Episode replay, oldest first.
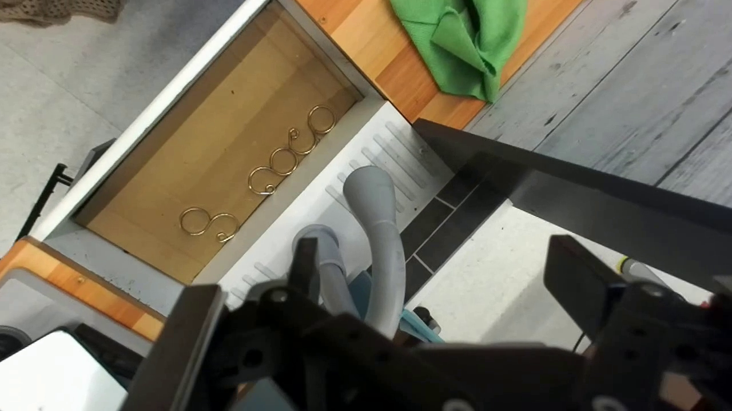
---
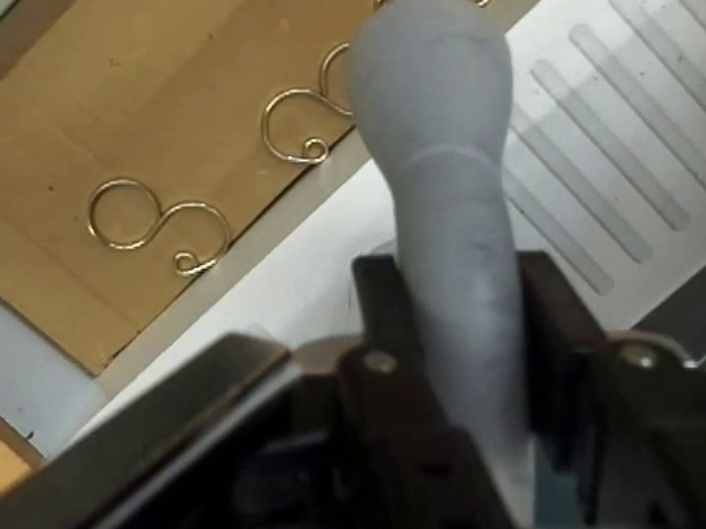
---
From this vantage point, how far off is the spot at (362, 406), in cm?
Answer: It's about 11.4 cm away.
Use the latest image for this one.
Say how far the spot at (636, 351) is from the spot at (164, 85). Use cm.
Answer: Approximately 34.1 cm.
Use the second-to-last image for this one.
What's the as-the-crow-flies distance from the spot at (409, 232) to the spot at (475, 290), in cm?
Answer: I'd say 74.4 cm.
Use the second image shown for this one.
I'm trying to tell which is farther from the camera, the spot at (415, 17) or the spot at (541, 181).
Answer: The spot at (541, 181).
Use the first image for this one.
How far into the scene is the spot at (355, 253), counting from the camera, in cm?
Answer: It's roughly 45.6 cm from the lens.
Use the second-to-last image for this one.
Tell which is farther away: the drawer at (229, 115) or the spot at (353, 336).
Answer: The drawer at (229, 115) is more distant.
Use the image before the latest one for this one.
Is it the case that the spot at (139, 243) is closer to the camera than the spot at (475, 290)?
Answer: Yes
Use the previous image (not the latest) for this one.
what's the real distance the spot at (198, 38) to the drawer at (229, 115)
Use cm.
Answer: roughly 49.3 cm
